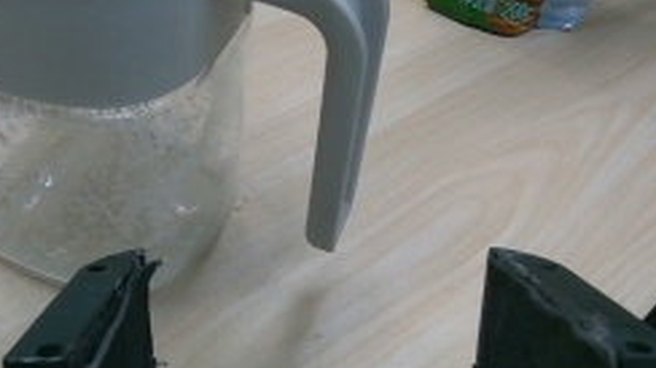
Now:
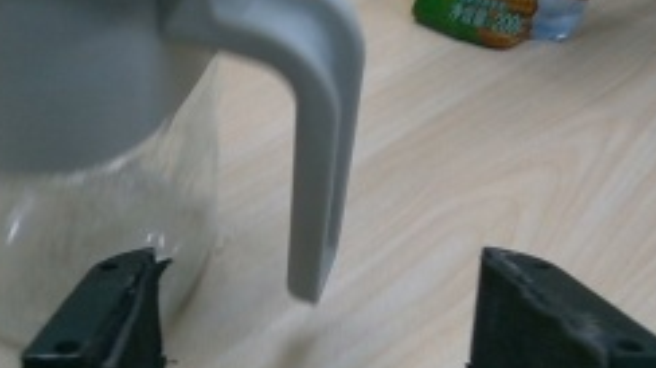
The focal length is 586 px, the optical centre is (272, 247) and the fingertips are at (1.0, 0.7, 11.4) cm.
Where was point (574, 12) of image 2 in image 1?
[580, 3]
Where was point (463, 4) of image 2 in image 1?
out of view
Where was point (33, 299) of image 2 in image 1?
[70, 235]
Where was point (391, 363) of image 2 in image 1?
[398, 315]
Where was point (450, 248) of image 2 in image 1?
[455, 215]
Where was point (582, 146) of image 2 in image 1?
[583, 128]
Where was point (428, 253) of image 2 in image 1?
[436, 218]
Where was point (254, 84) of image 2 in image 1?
[276, 56]
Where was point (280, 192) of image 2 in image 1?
[298, 155]
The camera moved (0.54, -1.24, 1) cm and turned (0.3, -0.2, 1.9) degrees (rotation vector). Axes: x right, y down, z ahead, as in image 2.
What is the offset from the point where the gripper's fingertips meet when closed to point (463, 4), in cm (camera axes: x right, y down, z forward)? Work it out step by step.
In image 1: out of view, so can't triangulate
Depth by eye: about 26.3 cm
Right of the camera: about 8.7 cm
Down from the camera: about -11.0 cm
From the fingertips = (right, down, depth) - fingertips = (8.7, -11.0, 26.3) - (1.0, 0.7, 11.4) = (7.7, -11.7, 14.9) cm
Would closing now pinch that exact spot? no
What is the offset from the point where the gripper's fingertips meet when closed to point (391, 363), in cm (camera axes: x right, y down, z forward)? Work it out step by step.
In image 1: (398, 315)
Lens distortion: small
Without the rotation = (398, 315) rotated by (-0.3, 0.2, -1.9) degrees = (402, 314)
Parallax in y = 314 - 363 = -49 px
Pixels from centre = 314 - 247 = 67 px
Depth = (focal length * move down - pixels from centre * move ahead) / parallax = (586 * (-1.24) - 67 * 1) / (-49) = (-726.64 - 67) / (-49) = -793.64 / (-49) = 16.2 cm
Right of the camera = (x - centre x) * depth / focal length = (391 - 272) * 16.2 / 586 = 3.3 cm
Down from the camera = (y - centre y) * depth / focal length = (363 - 247) * 16.2 / 586 = 3.2 cm
From the fingertips = (right, down, depth) - fingertips = (3.3, 3.2, 16.2) - (1.0, 0.7, 11.4) = (2.3, 2.5, 4.8) cm
Would closing now pinch that exact spot? no
